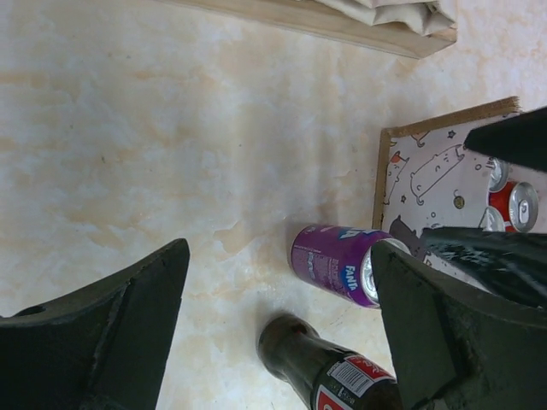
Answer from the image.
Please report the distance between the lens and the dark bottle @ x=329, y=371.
24.1 centimeters
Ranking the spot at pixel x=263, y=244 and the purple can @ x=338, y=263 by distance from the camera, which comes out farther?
The spot at pixel x=263, y=244
